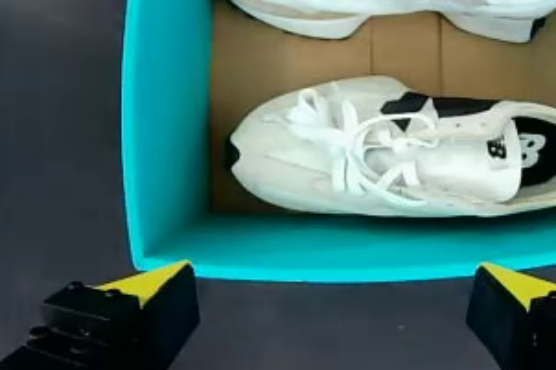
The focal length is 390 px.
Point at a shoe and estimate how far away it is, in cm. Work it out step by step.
Location: (365, 146)
Edge pixels: (424, 94), (424, 216)
Apparent size = 216 − 94 = 122 px
Physical size ≈ 8.4 cm
Distance = focal length × physical size / apparent size = 390 × 8.4 / 122 = 26.9 cm
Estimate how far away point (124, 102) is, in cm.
19.8
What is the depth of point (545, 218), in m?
0.281
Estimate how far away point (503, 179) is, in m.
0.230
